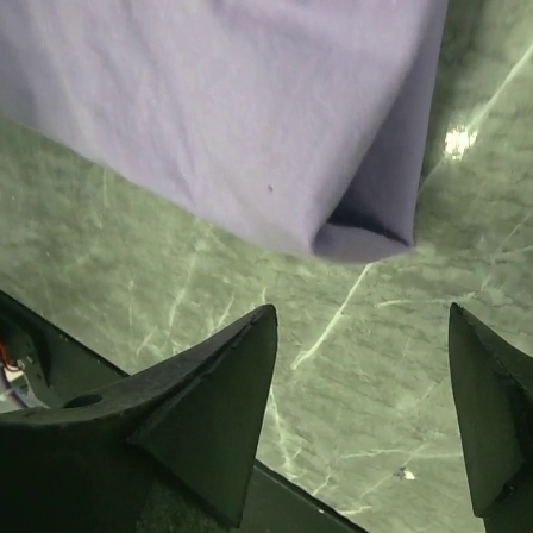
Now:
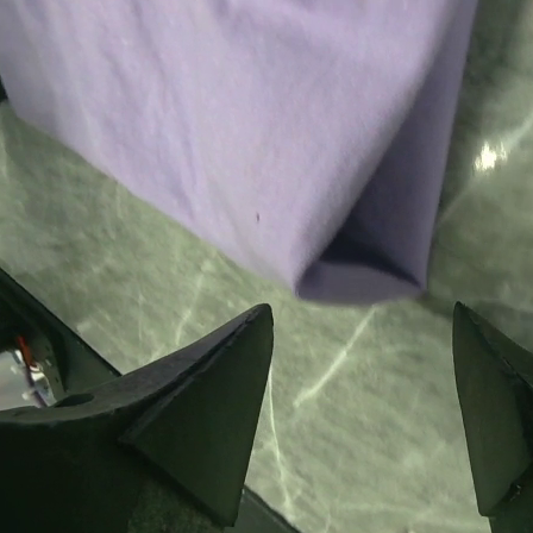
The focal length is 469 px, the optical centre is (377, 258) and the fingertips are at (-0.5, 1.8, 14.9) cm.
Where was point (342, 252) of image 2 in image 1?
[341, 217]
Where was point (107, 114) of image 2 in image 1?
[98, 105]
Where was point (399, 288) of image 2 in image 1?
[389, 248]
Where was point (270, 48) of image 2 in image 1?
[271, 39]
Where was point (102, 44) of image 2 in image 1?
[91, 38]
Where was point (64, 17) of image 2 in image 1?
[48, 12]
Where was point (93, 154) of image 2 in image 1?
[83, 144]
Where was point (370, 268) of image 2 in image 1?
[365, 230]
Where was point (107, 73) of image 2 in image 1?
[97, 65]
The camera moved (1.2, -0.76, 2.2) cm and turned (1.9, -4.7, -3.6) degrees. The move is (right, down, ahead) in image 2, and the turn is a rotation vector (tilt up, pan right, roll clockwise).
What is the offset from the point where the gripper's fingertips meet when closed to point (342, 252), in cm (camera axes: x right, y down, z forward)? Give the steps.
Match in image 1: (341, 217)
Lens distortion: small
With the camera's turn undone = (341, 217) rotated by (-1.9, 4.7, 3.6) degrees = (382, 232)
Parallax in x = 382 - 342 = 40 px
Pixels from centre = 382 - 377 = 5 px
Depth = (focal length * move right - pixels from centre * move ahead) / parallax = (469 * 1.2 - 5 * 2.2) / 40 = (562.8 - 11) / 40 = 551.8 / 40 = 13.8 cm
Right of the camera = (x - centre x) * depth / focal length = (342 - 377) * 13.8 / 469 = -1.0 cm
Down from the camera = (y - centre y) * depth / focal length = (252 - 258) * 13.8 / 469 = -0.2 cm
From the fingertips = (right, down, depth) - fingertips = (-1.0, -0.2, 13.8) - (-0.5, 1.8, 14.9) = (-0.5, -2.0, -1.1) cm
Between the fingers? no
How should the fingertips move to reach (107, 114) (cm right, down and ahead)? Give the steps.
Match in image 1: (98, 105)
Lens distortion: small
With the camera's turn undone = (98, 105) rotated by (-1.9, 4.7, 3.6) degrees = (159, 113)
Parallax in x = 159 - 107 = 52 px
Pixels from centre = 159 - 377 = -218 px
Depth = (focal length * move right - pixels from centre * move ahead) / parallax = (469 * 1.2 - (-218) * 2.2) / 52 = (562.8 - (-479.6)) / 52 = 1042.4 / 52 = 20.0 cm
Right of the camera ~ -11.7 cm
Down from the camera ~ -6.2 cm
From the fingertips = (right, down, depth) - fingertips = (-11.7, -6.2, 20.0) - (-0.5, 1.8, 14.9) = (-11.2, -8.0, 5.1) cm
Between the fingers? no
